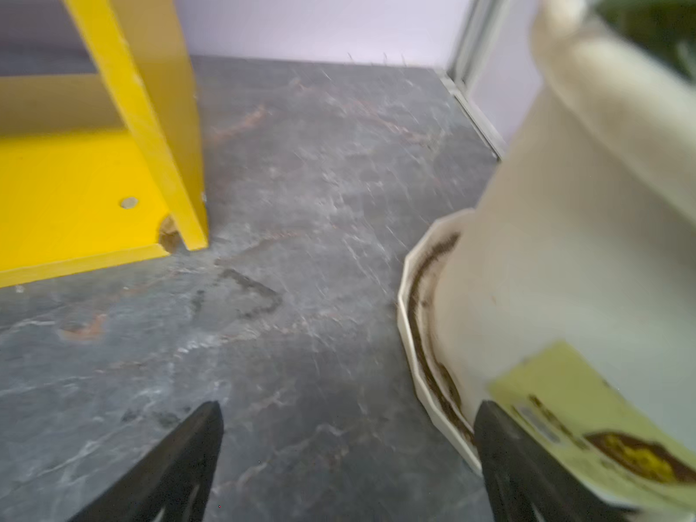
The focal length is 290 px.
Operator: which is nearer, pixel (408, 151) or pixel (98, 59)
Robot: pixel (98, 59)
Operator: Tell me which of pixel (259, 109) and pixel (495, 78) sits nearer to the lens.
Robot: pixel (259, 109)
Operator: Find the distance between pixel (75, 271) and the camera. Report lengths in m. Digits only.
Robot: 0.164
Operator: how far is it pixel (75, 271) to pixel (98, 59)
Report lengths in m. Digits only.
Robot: 0.117
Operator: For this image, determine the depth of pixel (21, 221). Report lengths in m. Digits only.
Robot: 0.167
